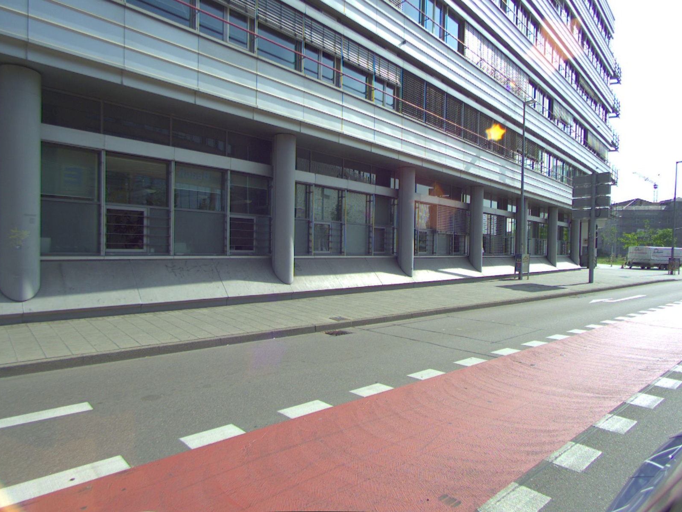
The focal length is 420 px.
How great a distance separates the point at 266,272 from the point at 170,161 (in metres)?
3.58

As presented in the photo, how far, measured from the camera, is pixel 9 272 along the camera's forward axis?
700 centimetres

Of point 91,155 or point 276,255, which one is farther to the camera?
point 276,255

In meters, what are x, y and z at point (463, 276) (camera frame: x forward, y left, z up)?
(18.51, -5.22, -0.84)

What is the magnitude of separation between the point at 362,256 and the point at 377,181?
2843 millimetres

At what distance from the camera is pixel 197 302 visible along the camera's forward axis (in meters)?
9.35

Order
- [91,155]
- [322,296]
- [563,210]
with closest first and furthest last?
1. [91,155]
2. [322,296]
3. [563,210]

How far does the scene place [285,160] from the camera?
443 inches

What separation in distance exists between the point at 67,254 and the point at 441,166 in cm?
1287

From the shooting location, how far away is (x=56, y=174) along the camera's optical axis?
8.31 metres

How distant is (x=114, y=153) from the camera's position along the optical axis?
29.0ft

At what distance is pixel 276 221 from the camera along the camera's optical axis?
11.3 m

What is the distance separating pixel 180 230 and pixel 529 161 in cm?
1999

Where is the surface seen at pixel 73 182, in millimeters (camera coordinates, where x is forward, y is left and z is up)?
(8558, 5593, 1475)

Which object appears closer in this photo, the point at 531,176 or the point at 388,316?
the point at 388,316

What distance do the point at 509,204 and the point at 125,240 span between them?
20.1 meters

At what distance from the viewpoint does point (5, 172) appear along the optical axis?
696 cm

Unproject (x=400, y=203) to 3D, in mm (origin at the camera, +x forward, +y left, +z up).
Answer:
(15925, -2197, 1883)

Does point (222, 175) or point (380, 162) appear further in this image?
point (380, 162)

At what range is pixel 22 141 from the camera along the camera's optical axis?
23.0 ft

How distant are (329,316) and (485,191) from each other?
14.0 metres

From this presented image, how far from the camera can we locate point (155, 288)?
8830 millimetres

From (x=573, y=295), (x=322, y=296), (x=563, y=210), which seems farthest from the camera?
(x=563, y=210)
